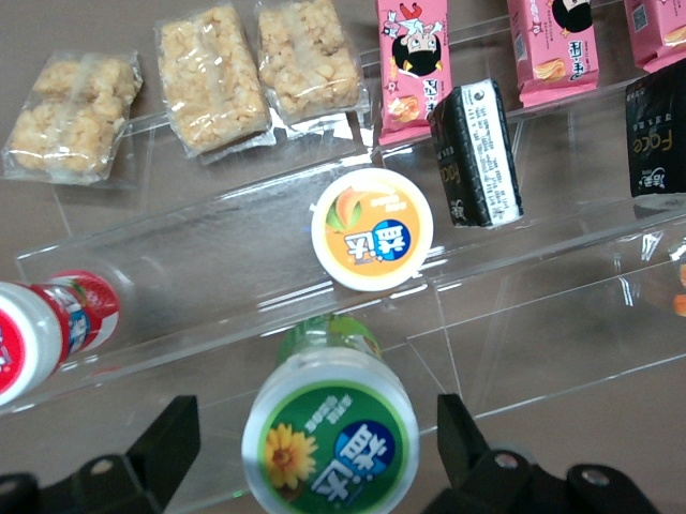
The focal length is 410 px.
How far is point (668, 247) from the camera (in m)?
0.214
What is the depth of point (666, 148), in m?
0.233
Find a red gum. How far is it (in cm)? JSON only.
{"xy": [43, 327], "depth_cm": 18.3}
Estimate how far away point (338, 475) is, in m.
0.124
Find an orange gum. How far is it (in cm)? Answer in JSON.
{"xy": [372, 230], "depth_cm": 18.2}
